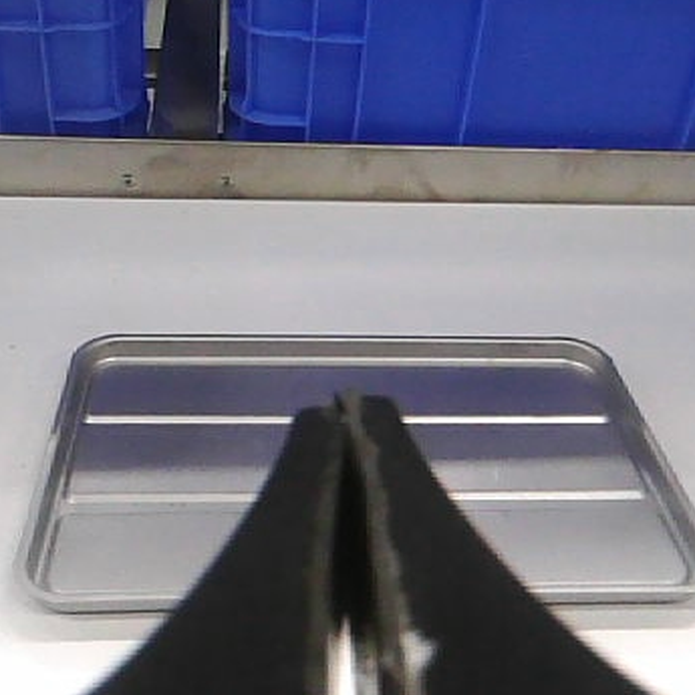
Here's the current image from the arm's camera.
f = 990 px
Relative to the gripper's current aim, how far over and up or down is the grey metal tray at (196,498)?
2.1 inches to the left and 6.1 inches down
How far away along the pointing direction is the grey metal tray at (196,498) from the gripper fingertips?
About 8.0 inches
